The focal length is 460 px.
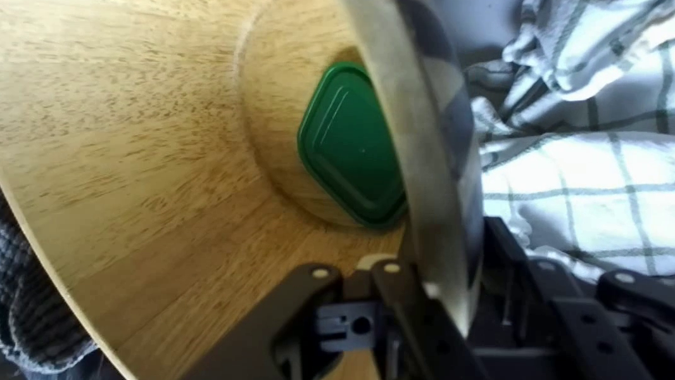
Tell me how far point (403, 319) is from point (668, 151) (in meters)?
0.195

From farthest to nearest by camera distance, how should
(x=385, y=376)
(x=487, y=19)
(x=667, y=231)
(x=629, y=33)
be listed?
(x=487, y=19) > (x=667, y=231) > (x=629, y=33) > (x=385, y=376)

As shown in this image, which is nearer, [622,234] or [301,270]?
[301,270]

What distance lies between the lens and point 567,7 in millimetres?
218

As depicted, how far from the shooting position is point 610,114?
0.799 feet

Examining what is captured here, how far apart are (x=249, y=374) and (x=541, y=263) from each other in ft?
0.283

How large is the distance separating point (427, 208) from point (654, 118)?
0.193 metres

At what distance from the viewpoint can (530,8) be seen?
0.251m

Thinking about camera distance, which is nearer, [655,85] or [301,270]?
[301,270]

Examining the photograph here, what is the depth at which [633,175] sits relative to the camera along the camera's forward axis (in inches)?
9.01

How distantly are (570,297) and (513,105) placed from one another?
0.193 meters

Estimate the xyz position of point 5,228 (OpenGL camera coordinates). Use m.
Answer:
(-0.281, -0.033, -0.413)

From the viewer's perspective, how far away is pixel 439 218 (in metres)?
0.104

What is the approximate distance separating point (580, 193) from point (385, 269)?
0.588 ft

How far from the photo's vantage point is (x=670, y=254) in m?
0.234

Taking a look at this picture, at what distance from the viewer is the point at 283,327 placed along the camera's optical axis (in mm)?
101

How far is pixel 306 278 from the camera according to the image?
0.393ft

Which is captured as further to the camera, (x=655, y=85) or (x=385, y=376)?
(x=655, y=85)

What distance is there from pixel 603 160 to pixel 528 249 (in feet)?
0.235

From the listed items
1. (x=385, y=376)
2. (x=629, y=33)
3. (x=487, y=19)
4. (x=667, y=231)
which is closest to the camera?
(x=385, y=376)

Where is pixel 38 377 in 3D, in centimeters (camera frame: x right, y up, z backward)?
(-35.4, -22.4, -57.2)

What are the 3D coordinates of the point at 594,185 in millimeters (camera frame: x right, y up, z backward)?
(140, 3, -246)

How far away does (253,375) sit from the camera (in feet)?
0.288
